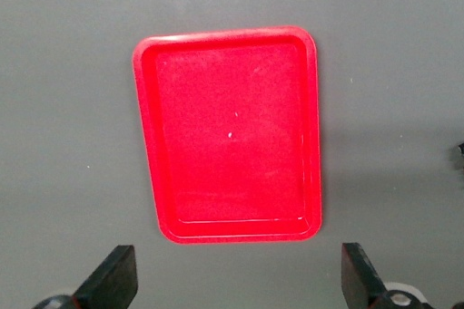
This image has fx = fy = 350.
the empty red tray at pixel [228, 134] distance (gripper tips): 399 mm
